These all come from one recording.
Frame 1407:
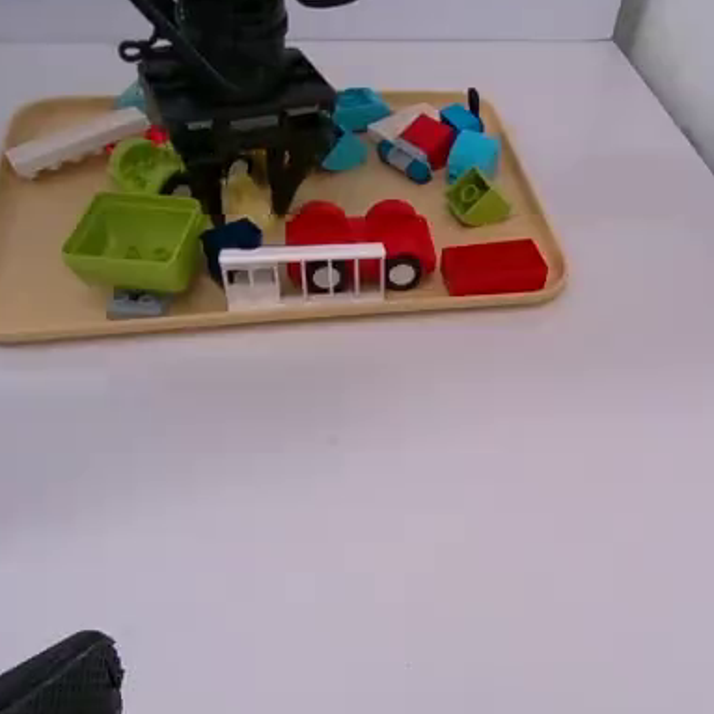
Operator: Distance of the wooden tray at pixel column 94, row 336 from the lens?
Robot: ~43.0 centimetres
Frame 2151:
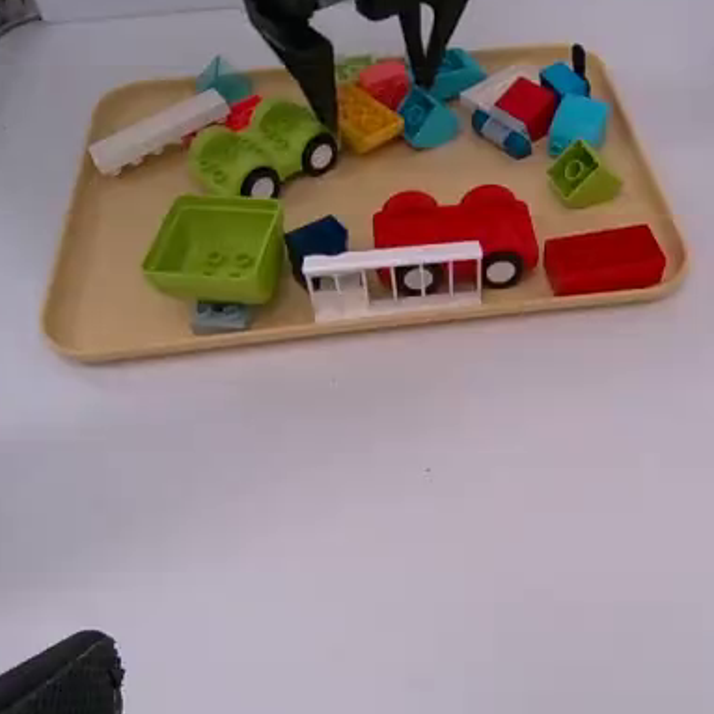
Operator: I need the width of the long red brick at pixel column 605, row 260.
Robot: ~3.6 centimetres
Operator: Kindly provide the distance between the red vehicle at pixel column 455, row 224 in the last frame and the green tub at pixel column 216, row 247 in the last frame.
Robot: ~13.9 centimetres
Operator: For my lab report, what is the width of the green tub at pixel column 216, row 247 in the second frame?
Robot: ~7.4 centimetres
